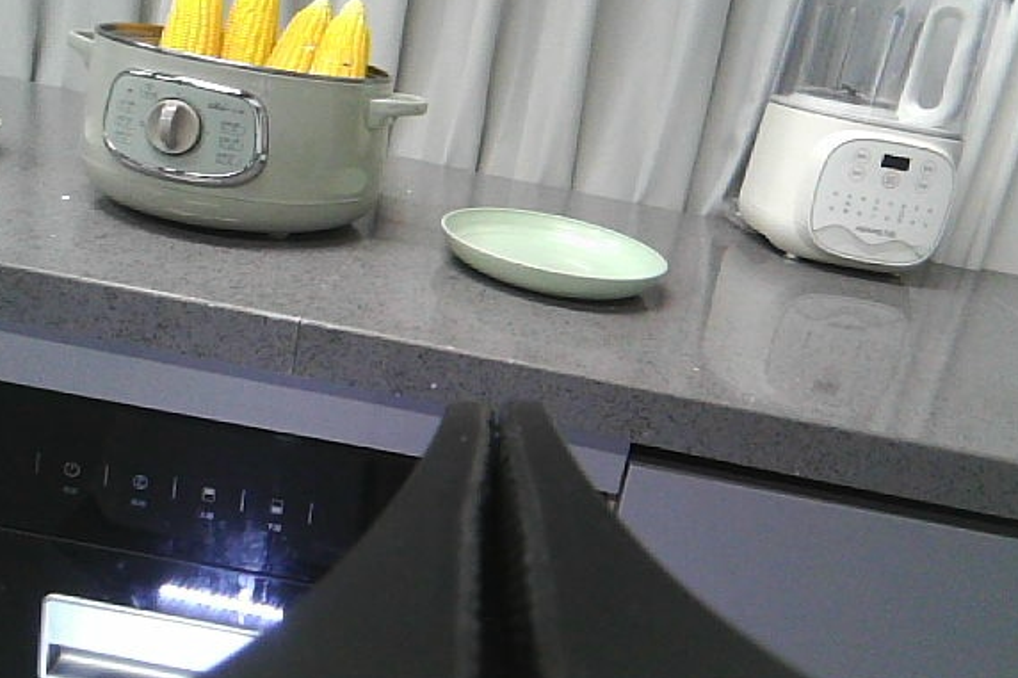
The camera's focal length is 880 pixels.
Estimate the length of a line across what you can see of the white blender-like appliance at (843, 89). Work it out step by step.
Physical size ≈ 22.7 cm
Endpoints: (778, 74), (963, 118)
Size in the image = √((963 - 778)² + (118 - 74)²) = 190 px
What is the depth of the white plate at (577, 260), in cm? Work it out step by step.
Physical size ≈ 19.3 cm
Endpoints: (442, 227), (656, 280)
Size in the image = √((656 - 442)² + (280 - 227)²) = 220 px
Distance = focal length × physical size / size in the image = 880 × 19.3 / 220 = 77.2 cm
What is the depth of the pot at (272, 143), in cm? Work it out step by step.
Physical size ≈ 23.0 cm
Endpoints: (85, 107), (382, 165)
Size in the image = √((382 - 85)² + (165 - 107)²) = 303 px
Distance = focal length × physical size / size in the image = 880 × 23.0 / 303 = 66.8 cm
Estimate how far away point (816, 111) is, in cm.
97.2
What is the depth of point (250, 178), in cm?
65.2
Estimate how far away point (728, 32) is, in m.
1.117
